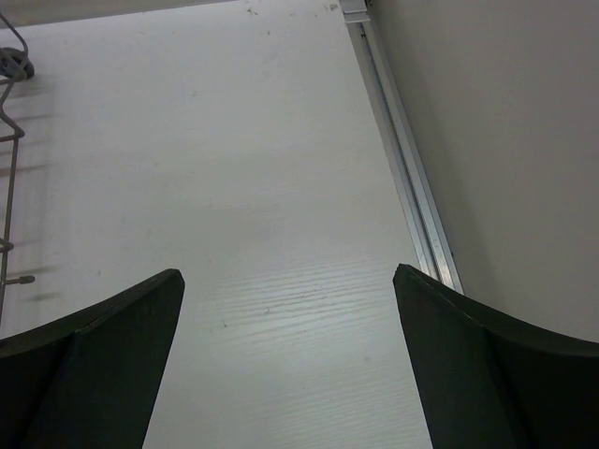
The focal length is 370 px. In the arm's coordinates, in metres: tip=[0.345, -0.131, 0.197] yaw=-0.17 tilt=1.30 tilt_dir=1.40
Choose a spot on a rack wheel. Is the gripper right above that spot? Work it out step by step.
Rack wheel: pixel (17, 55)
Going straight down, the gripper lands at: (296, 337)
Offset right in the image ≈ -0.288 m
Offset up in the image ≈ 0.277 m
Image right, in the arm's axes = (cos(yaw), sin(yaw)) = (cos(-0.17), sin(-0.17)) = (0.986, -0.169)
Image up, in the arm's axes = (-sin(yaw), cos(yaw)) = (0.169, 0.986)
Move = offset right * image right + offset up * image up = -0.288 * (0.986, -0.169) + 0.277 * (0.169, 0.986) = (-0.237, 0.322) m
Target = tip + move = (0.345, -0.131) + (-0.237, 0.322) = (0.108, 0.191) m
Length of the move = sqrt((-0.237)^2 + 0.322^2) = 0.400 m
Lined up (within 0.02 m)? 0.400 >= 0.02, so no
